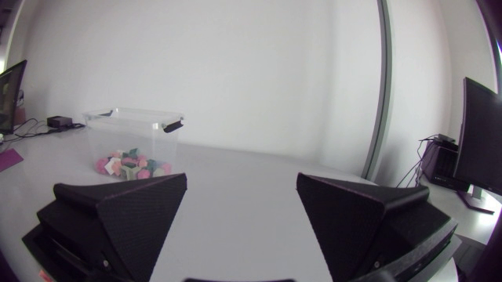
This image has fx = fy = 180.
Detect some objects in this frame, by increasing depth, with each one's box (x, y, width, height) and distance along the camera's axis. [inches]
- clear plastic storage box: [83, 107, 101, 73]; 13.9 in
- colorful small block: [136, 169, 15, 10]; 15.0 in
- colorful small block: [111, 160, 11, 16]; 15.2 in
- colorful small block: [95, 158, 14, 17]; 15.2 in
- colorful small block: [120, 165, 10, 14]; 15.3 in

